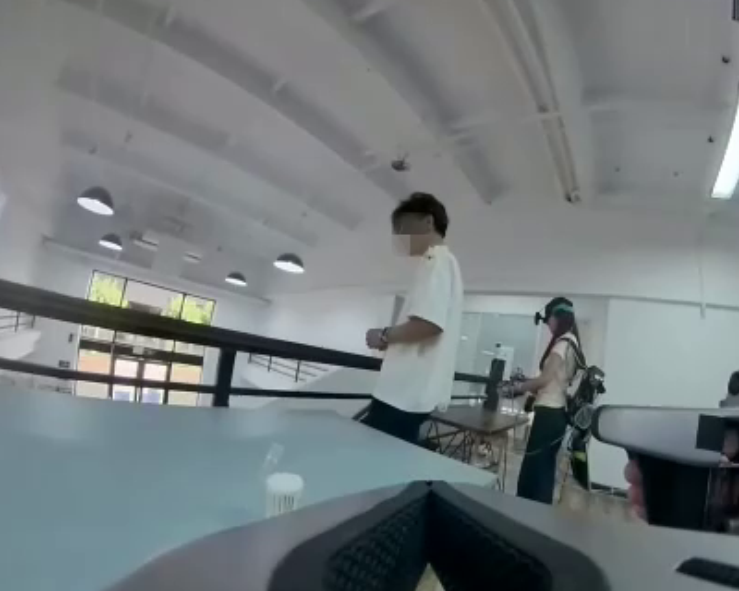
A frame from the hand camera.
Seen from the camera, the point at column 651, row 327 lies at a depth of 2.14 m.
From the lens, the point at column 533, row 470 is about 1.29 m away.
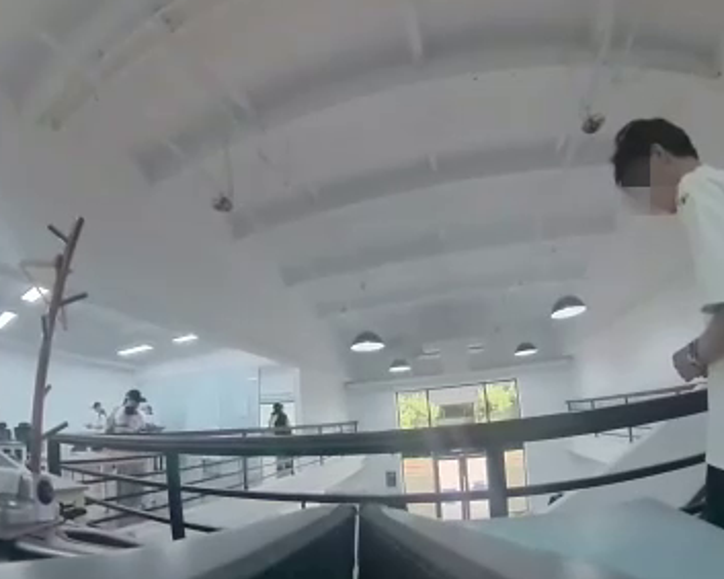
Seen from the camera, the point at column 542, row 93 lies at a depth of 2.56 m.
From the lens, the point at column 548, row 300 is about 5.74 m away.
